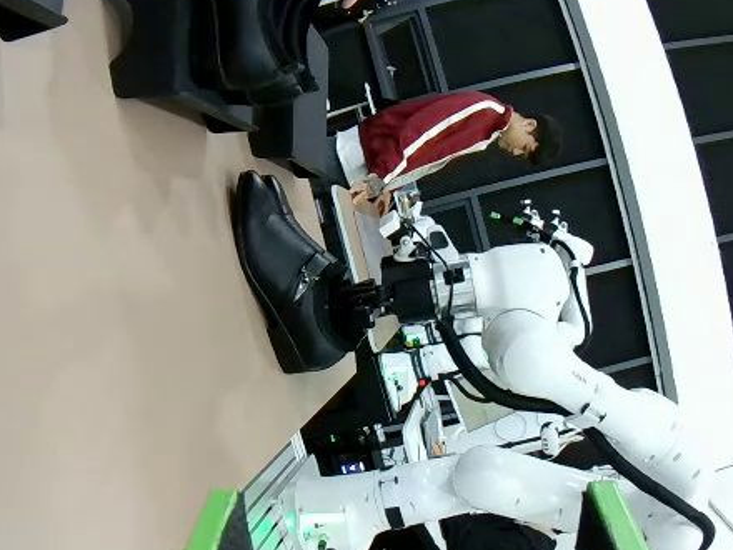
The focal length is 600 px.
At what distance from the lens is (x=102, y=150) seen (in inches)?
18.72

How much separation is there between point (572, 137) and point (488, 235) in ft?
3.433

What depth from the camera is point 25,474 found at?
0.295 m

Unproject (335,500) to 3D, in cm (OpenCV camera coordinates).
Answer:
(-5.7, 38.3, 97.9)

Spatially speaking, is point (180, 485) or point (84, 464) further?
point (180, 485)

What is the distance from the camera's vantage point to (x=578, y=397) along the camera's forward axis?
0.687m

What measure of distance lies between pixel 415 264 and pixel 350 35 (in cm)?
463.2

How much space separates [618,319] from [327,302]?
4.183 m

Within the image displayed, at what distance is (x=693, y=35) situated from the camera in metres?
3.968

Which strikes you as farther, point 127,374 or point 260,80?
point 260,80

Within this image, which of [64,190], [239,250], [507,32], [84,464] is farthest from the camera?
[507,32]

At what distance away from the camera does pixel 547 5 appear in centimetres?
452.2

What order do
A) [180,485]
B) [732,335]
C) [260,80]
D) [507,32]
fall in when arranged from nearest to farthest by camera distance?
[180,485], [260,80], [732,335], [507,32]

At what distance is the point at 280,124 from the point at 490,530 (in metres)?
1.953

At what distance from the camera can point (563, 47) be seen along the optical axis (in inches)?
177.11

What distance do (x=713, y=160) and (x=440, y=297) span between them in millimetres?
4180

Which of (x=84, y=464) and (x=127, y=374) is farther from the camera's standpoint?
(x=127, y=374)

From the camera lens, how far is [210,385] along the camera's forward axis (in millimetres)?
567

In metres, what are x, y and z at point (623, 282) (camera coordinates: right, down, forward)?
(1.999, 0.034, 4.410)

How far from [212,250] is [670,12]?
4.664 meters

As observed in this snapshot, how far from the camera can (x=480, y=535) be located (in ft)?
7.362

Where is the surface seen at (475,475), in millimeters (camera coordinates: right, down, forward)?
(170, 316, 905)

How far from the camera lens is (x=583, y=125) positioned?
4.493 m
